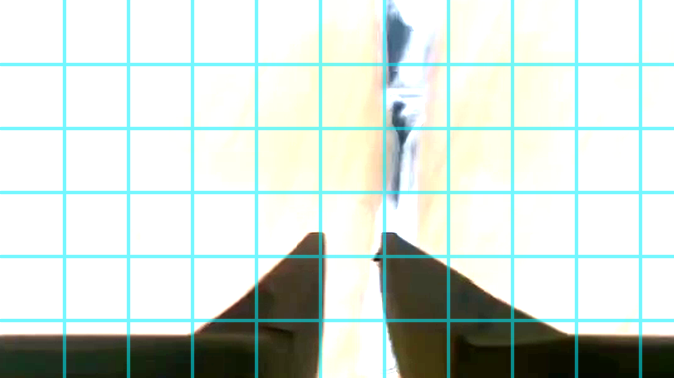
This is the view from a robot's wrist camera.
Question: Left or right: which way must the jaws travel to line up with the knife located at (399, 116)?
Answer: I'd say right.

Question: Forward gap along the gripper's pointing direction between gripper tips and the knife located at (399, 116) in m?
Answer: The knife located at (399, 116): 0.04 m.

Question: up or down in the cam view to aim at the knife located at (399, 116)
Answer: Up.

